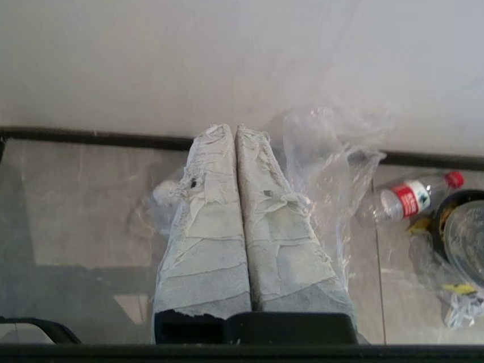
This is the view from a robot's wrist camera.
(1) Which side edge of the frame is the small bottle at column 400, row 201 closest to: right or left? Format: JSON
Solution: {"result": "right"}
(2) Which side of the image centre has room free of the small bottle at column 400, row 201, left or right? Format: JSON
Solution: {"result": "left"}
